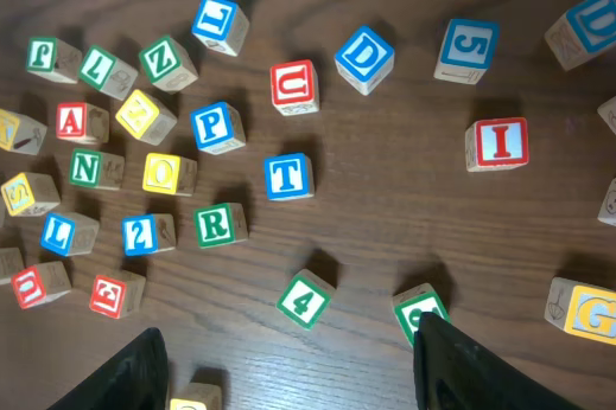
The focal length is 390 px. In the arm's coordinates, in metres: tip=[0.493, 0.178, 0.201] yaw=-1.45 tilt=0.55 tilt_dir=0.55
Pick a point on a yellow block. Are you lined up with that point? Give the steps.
Yellow block: pixel (598, 307)
Going straight down, the gripper lands at: (346, 274)
Gap right in the image ≈ 0.151 m
Gap up in the image ≈ -0.012 m
Image right, in the arm's axes = (cos(yaw), sin(yaw)) = (cos(-1.45), sin(-1.45)) = (0.121, -0.993)
Image up, in the arm's axes = (-sin(yaw), cos(yaw)) = (0.993, 0.121)
Move = gap right × image right + gap up × image up = 0.151 × (0.121, -0.993) + (-0.012) × (0.993, 0.121) = (0.006, -0.151) m
Target = tip + move = (0.493, 0.178) + (0.006, -0.151) = (0.499, 0.027) m
Distance to move = √(0.006² + (-0.151)²) = 0.151 m
Lined up (within 0.02 m)? 0.151 ≥ 0.02, so no
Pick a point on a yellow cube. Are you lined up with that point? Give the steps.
Yellow cube: pixel (145, 117)
Going straight down, the gripper lands at: (346, 274)
Gap right in the image ≈ -0.155 m
Gap up in the image ≈ 0.121 m
Image right, in the arm's axes = (cos(yaw), sin(yaw)) = (cos(-1.45), sin(-1.45)) = (0.121, -0.993)
Image up, in the arm's axes = (-sin(yaw), cos(yaw)) = (0.993, 0.121)
Move = gap right × image right + gap up × image up = -0.155 × (0.121, -0.993) + 0.121 × (0.993, 0.121) = (0.101, 0.169) m
Target = tip + move = (0.493, 0.178) + (0.101, 0.169) = (0.594, 0.347) m
Distance to move = √(0.101² + 0.169²) = 0.197 m
Lined up (within 0.02 m)? 0.197 ≥ 0.02, so no
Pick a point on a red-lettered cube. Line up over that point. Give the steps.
Red-lettered cube: pixel (495, 136)
Going straight down, the gripper lands at: (346, 274)
Gap right in the image ≈ 0.096 m
Gap up in the image ≈ 0.092 m
Image right, in the arm's axes = (cos(yaw), sin(yaw)) = (cos(-1.45), sin(-1.45)) = (0.121, -0.993)
Image up, in the arm's axes = (-sin(yaw), cos(yaw)) = (0.993, 0.121)
Move = gap right × image right + gap up × image up = 0.096 × (0.121, -0.993) + 0.092 × (0.993, 0.121) = (0.103, -0.084) m
Target = tip + move = (0.493, 0.178) + (0.103, -0.084) = (0.596, 0.094) m
Distance to move = √(0.103² + (-0.084)²) = 0.133 m
Lined up before the move (within 0.02 m)? 0.133 ≥ 0.02, so no
